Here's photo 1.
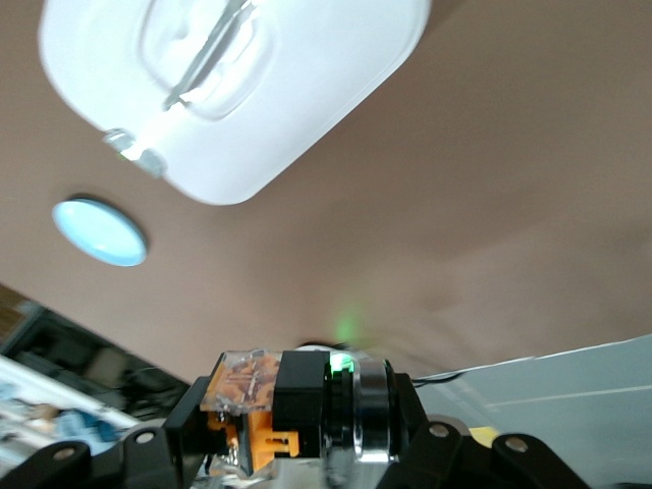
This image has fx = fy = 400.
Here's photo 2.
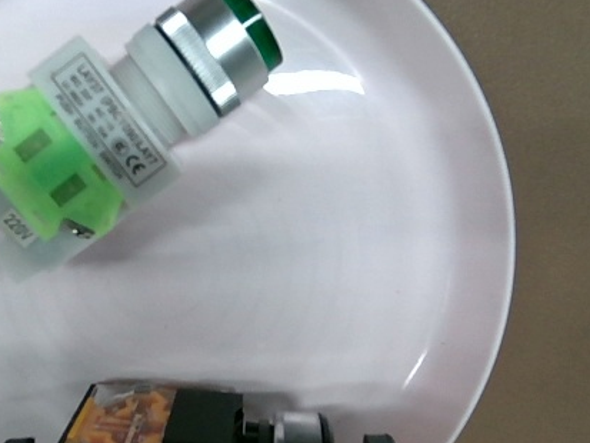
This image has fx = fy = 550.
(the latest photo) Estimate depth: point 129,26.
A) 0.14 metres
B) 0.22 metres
A)
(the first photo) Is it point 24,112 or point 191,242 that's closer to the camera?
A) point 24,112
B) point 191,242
A)
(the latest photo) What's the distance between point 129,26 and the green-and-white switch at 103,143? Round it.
0.04 metres.
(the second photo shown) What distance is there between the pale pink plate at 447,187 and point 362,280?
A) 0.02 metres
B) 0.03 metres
B)
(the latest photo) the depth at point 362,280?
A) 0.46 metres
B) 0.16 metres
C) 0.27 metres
B)
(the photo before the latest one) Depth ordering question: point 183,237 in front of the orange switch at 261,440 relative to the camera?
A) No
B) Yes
A)
